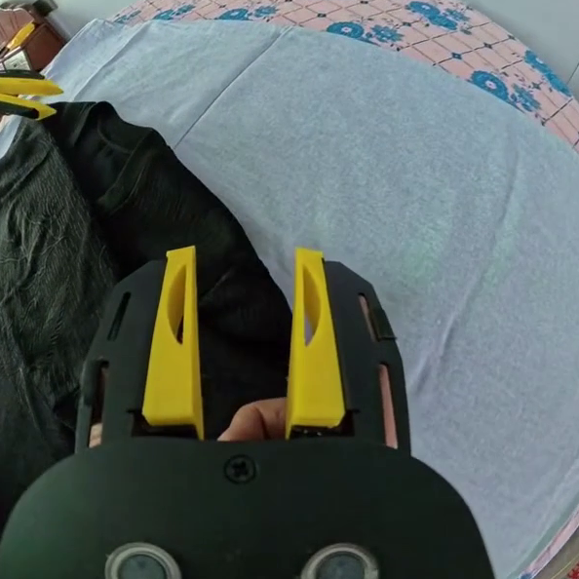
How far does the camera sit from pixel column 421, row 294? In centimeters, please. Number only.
21.4
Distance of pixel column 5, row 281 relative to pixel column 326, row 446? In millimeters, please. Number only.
454
